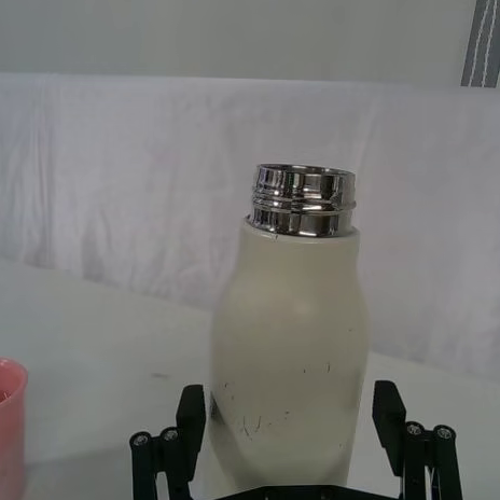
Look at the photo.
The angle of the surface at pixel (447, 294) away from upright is 0 degrees.
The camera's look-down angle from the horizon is 15 degrees.
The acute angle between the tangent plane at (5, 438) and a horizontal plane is 83 degrees.
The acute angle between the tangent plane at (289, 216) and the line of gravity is 7 degrees.
